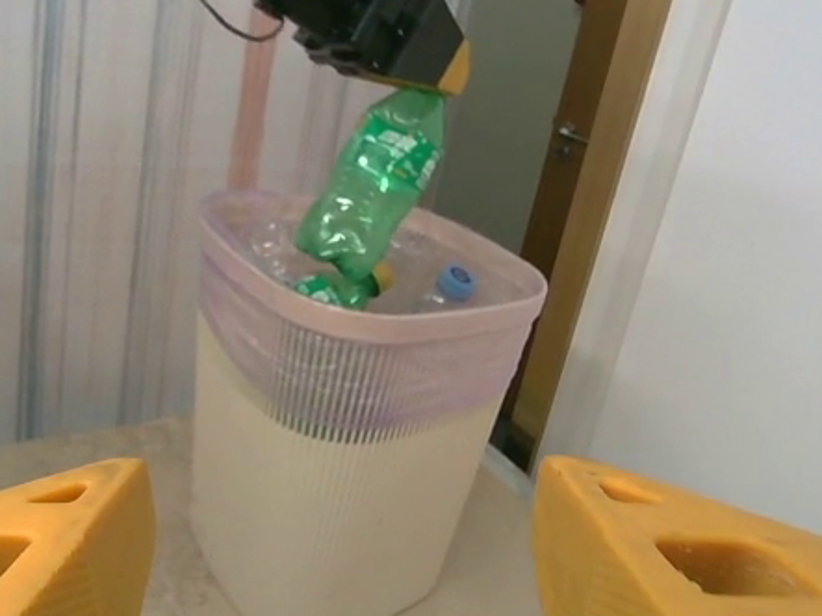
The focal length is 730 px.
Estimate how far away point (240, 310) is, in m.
0.521
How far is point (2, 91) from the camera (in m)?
0.693
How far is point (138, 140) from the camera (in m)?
0.780
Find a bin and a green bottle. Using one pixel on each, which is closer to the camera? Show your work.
Bin: at (323, 531), depth ≈ 53.7 cm
Green bottle: at (372, 188), depth ≈ 48.0 cm
Depths: 48.0 < 53.7
Answer: green bottle
